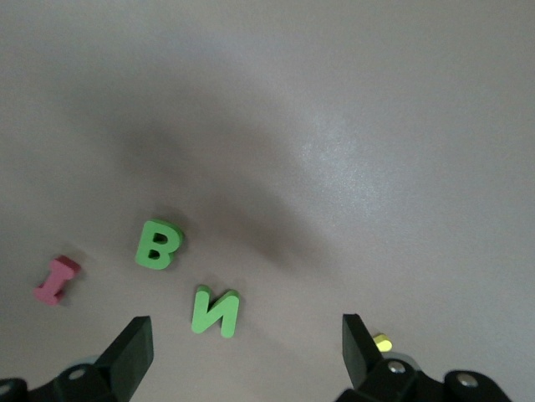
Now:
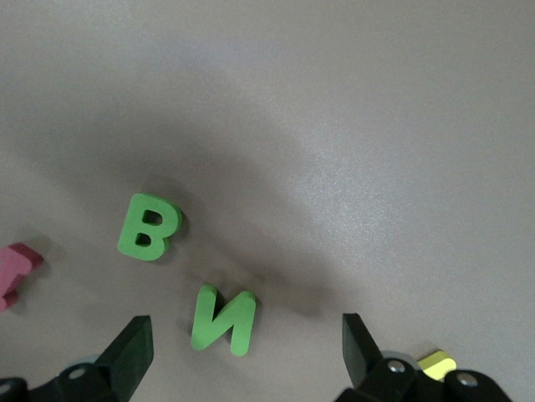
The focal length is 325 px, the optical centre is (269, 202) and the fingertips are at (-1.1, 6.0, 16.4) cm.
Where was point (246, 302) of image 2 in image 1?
[232, 299]
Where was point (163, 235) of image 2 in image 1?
[168, 251]
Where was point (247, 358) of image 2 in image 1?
[233, 339]
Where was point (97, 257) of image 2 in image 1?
[120, 266]
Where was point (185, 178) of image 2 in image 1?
[184, 207]
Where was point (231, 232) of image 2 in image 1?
[220, 246]
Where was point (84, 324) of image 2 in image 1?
[113, 314]
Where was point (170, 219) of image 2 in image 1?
[174, 239]
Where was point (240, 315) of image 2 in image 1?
[227, 308]
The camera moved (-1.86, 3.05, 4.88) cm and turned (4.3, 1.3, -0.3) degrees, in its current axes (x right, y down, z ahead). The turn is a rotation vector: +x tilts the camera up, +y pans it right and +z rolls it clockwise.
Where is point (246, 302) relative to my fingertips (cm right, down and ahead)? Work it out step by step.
In image 1: (232, 299)
Lens distortion: small
With the camera's turn undone = (232, 299) rotated by (-4.3, -1.3, 0.3) degrees = (223, 326)
Disparity in y = 326 - 302 = 24 px
Pixels from centre = 326 - 202 = 124 px
Depth = (focal length × move down - pixels from centre × move ahead) / disparity = (325 × 3.05 - 124 × 4.88) / 24 = (991.25 - 605.12) / 24 = 386.13 / 24 = 16.1 cm
Right of the camera = (x - centre x) × depth / focal length = (246 - 269) × 16.1 / 325 = -1.1 cm
Down from the camera = (y - centre y) × depth / focal length = (302 - 202) × 16.1 / 325 = 5.0 cm
Offset = (right, down, depth) - fingertips = (-1.1, 5.0, 16.1) - (-1.1, 6.0, 16.4) = (0.0, -1.0, -0.3) cm
Between the fingers? maybe
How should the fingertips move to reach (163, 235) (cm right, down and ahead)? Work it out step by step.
In image 1: (168, 251)
Lens distortion: small
With the camera's turn undone = (168, 251) rotated by (-4.3, -1.3, 0.3) degrees = (158, 276)
Disparity in y = 276 - 235 = 41 px
Pixels from centre = 276 - 202 = 74 px
Depth = (focal length × move down - pixels from centre × move ahead) / disparity = (325 × 3.05 - 74 × 4.88) / 41 = (991.25 - 361.12) / 41 = 630.13 / 41 = 15.4 cm
Right of the camera = (x - centre x) × depth / focal length = (163 - 269) × 15.4 / 325 = -5.0 cm
Down from the camera = (y - centre y) × depth / focal length = (235 - 202) × 15.4 / 325 = 1.6 cm
Offset = (right, down, depth) - fingertips = (-5.0, 1.6, 15.4) - (-1.1, 6.0, 16.4) = (-3.9, -4.4, -1.0) cm
Between the fingers? no
